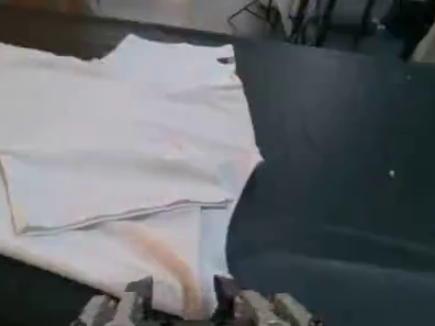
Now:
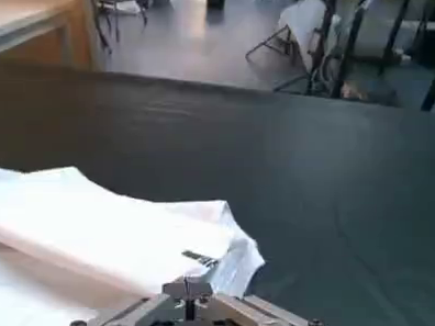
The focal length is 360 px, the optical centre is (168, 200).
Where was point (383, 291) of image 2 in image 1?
[332, 171]
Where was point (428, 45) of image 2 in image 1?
[403, 15]
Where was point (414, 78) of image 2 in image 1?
[386, 47]
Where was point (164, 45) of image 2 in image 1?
[145, 6]
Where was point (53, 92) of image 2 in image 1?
[57, 31]
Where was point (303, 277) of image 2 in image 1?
[274, 162]
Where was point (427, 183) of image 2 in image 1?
[374, 106]
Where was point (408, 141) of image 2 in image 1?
[363, 76]
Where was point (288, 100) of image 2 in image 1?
[267, 43]
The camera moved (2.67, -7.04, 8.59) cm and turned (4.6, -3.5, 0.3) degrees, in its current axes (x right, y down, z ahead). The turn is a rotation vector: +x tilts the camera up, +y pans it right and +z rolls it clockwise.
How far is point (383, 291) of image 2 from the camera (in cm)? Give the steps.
In image 1: (332, 171)
Lens distortion: small
With the camera's turn undone = (332, 171) rotated by (-4.6, 3.5, -0.3) degrees = (359, 199)
Disparity in y = 199 - 291 = -92 px
Pixels from centre = 199 - 200 = -1 px
Depth = (focal length * move down - pixels from centre * move ahead) / disparity = (360 * (-7.04) - (-1) * 8.59) / (-92) = (-2534.4 - (-8.59)) / (-92) = -2525.81 / (-92) = 27.5 cm
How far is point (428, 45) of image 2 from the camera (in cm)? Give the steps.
In image 1: (403, 15)
Lens distortion: too large to triangulate
Depth by eye: about 327.3 cm
